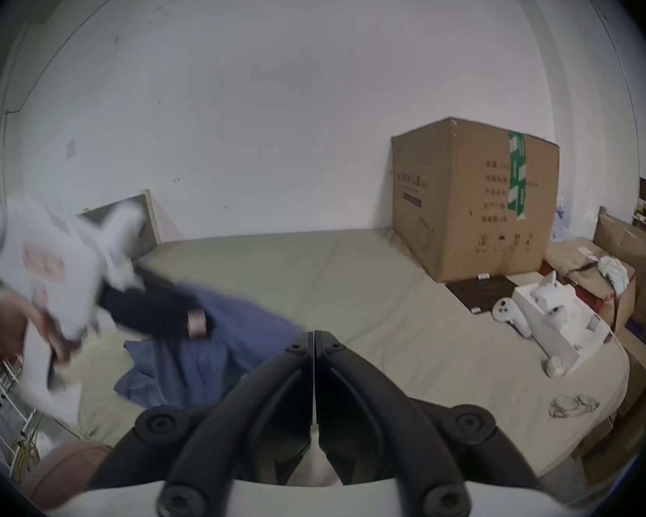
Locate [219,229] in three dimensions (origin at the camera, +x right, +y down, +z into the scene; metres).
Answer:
(-0.624, -0.172, 1.216)

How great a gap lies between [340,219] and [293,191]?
0.295m

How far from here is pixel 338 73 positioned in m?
0.858

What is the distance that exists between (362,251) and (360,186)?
41.5 centimetres

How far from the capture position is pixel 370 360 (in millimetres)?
397

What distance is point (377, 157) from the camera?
1.045 meters

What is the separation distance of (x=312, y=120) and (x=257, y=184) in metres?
0.450

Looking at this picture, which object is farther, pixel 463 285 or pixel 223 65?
pixel 223 65

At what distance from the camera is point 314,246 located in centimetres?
97.1

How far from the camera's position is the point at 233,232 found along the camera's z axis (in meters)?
1.222

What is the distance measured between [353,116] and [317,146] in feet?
0.811

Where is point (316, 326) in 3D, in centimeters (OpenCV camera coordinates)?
(-1.5, 16.0, 49.7)

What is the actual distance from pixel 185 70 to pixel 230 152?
2.168ft

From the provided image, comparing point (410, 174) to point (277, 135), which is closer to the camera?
point (410, 174)

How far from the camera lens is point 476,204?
52.9 centimetres

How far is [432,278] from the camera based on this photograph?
2.191 feet

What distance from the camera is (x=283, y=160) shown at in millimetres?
1058

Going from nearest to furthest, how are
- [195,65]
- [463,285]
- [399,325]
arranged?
[399,325] → [463,285] → [195,65]

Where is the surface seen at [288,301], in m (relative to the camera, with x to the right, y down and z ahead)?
(-0.096, 0.120, 0.597)

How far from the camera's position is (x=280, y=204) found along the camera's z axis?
1154mm

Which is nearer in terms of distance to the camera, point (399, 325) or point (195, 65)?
point (399, 325)

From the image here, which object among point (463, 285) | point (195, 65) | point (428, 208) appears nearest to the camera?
point (463, 285)

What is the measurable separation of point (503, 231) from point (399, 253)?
0.418m
